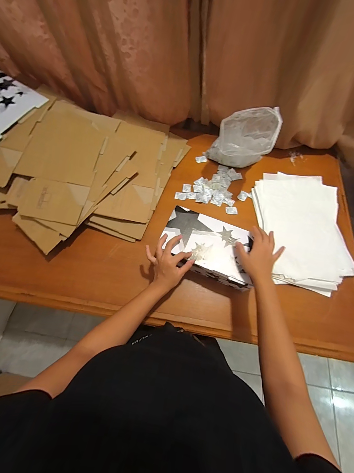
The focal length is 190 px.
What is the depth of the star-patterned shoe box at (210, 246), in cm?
56.6
